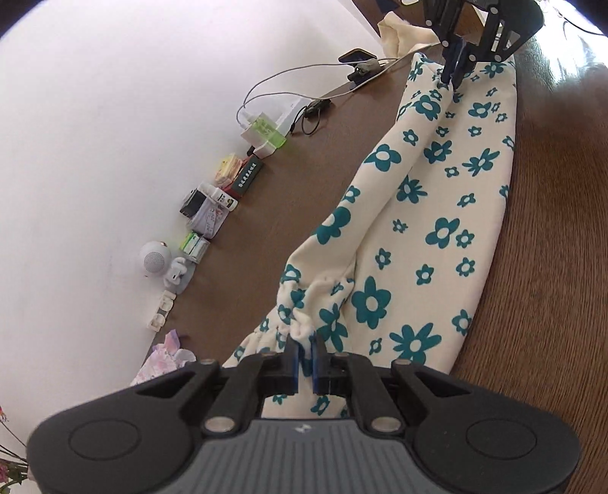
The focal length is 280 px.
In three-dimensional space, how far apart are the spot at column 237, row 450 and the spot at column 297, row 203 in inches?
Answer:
Close to 14.2 inches.
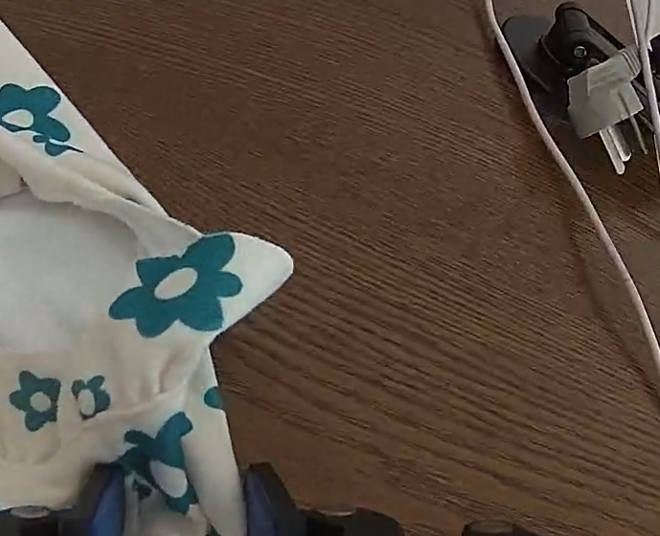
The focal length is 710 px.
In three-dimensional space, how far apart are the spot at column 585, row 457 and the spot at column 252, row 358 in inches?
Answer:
Close to 4.5 inches.
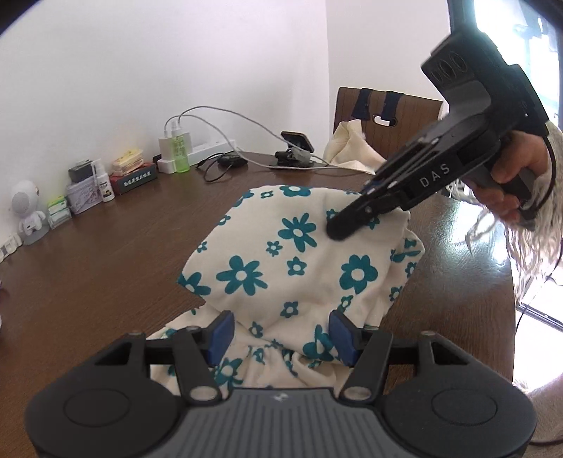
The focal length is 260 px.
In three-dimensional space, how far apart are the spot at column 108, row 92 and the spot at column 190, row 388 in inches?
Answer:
Close to 27.0 inches.
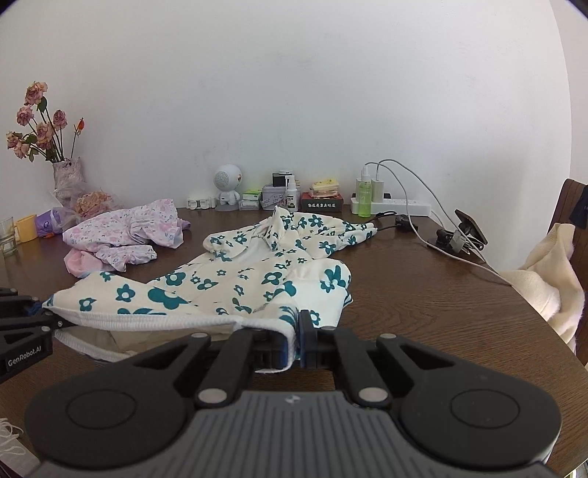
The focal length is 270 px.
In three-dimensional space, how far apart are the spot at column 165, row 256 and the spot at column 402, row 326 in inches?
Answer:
Close to 16.0 inches.
